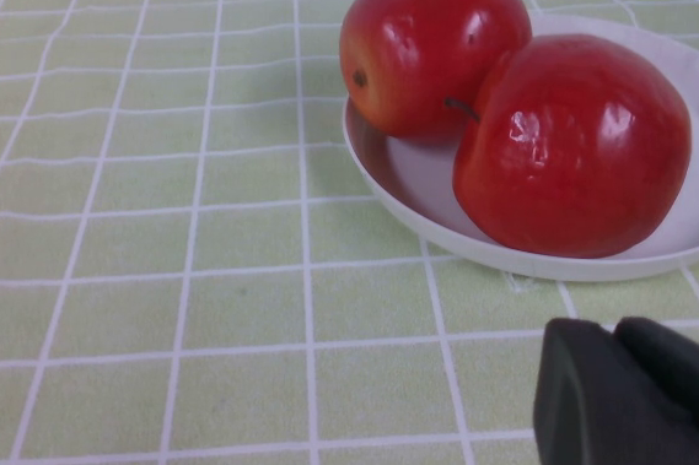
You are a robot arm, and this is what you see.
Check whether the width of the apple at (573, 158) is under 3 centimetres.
Nope

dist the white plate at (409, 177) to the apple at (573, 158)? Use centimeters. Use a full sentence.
The distance separating the white plate at (409, 177) and the apple at (573, 158) is roughly 9.6 centimetres.

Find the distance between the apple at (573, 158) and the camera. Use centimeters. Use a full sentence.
The distance between the lens and the apple at (573, 158) is 24.4 centimetres.

